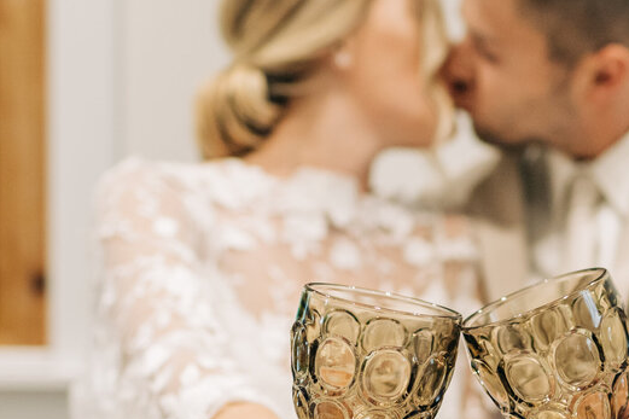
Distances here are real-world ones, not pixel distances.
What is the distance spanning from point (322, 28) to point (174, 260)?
0.38 meters

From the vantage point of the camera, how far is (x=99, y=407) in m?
1.20

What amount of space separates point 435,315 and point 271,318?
2.58 ft

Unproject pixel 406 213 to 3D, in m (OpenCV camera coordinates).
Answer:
(0.12, 0.00, 1.41)

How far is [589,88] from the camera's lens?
1350 millimetres

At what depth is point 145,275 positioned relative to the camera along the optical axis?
3.77 feet

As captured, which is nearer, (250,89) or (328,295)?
(328,295)

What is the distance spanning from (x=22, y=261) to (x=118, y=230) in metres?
1.14

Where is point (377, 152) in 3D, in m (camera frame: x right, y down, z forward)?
(0.09, -0.08, 1.44)

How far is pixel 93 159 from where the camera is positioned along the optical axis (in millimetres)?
2156

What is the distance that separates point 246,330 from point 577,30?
570 mm

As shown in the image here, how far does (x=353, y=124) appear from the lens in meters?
1.41

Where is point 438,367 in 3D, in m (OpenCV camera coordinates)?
(0.06, 0.08, 0.52)

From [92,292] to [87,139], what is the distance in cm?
91

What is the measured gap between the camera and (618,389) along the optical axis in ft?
1.73

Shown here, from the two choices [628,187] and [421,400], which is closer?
[421,400]

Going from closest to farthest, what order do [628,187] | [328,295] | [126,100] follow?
[328,295], [628,187], [126,100]

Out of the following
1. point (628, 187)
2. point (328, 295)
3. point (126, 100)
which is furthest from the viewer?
point (126, 100)

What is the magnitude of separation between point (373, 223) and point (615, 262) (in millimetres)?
321

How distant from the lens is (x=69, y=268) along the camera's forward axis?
2.19m

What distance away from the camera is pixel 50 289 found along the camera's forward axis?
2.21m

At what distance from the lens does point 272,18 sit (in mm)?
1433
